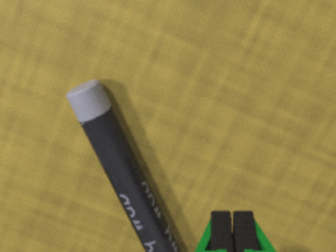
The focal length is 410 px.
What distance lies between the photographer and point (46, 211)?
220 mm

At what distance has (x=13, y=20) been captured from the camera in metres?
0.182

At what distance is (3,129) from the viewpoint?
20.4cm

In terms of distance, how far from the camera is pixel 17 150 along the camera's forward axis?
0.208m

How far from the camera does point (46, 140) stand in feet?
0.670

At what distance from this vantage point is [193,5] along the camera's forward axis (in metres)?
0.171

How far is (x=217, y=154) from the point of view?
0.653 ft

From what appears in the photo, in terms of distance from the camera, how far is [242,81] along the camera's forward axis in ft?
0.601
